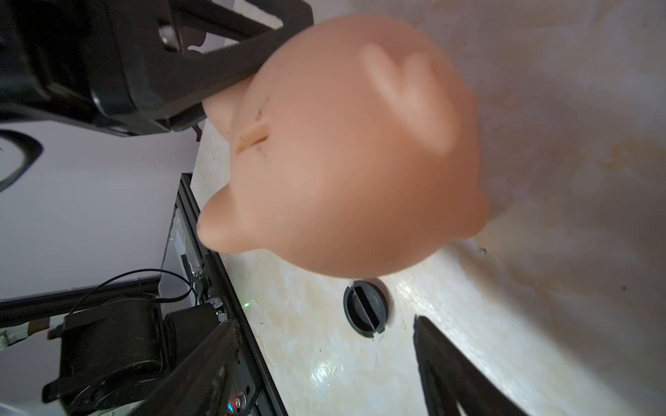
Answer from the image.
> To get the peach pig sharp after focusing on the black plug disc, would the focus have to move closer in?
Yes.
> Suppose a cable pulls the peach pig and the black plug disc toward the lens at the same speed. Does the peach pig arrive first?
Yes.
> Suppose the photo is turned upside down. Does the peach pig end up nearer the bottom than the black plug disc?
Yes.
